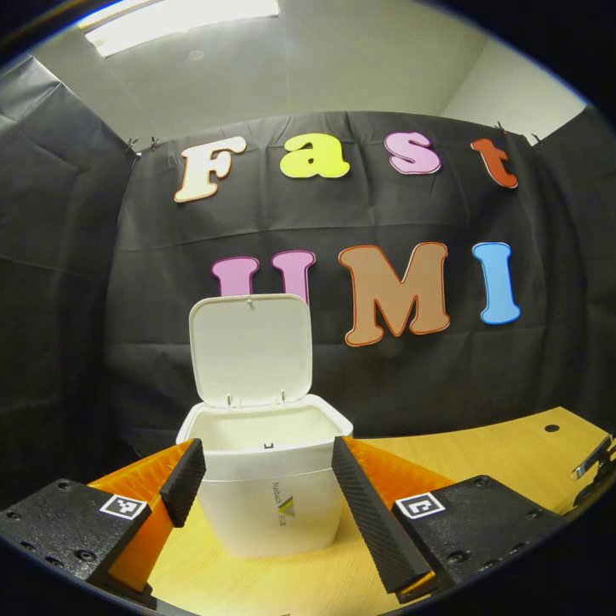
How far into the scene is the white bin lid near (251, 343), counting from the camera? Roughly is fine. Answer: I'd estimate 0.41 meters.
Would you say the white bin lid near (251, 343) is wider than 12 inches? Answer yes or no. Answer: No.
